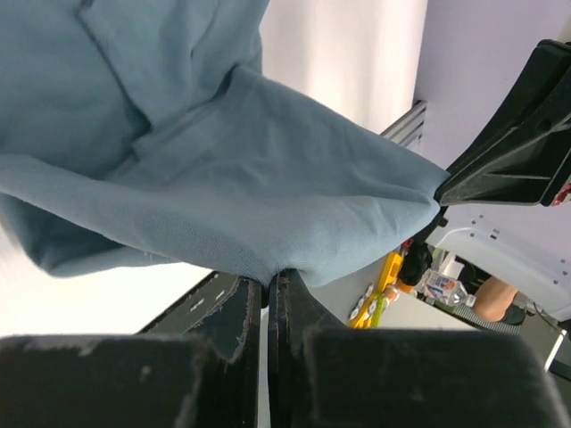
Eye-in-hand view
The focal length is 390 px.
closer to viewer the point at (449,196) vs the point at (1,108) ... The point at (1,108).
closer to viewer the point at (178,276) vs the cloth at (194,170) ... The cloth at (194,170).
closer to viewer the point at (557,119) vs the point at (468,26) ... The point at (557,119).
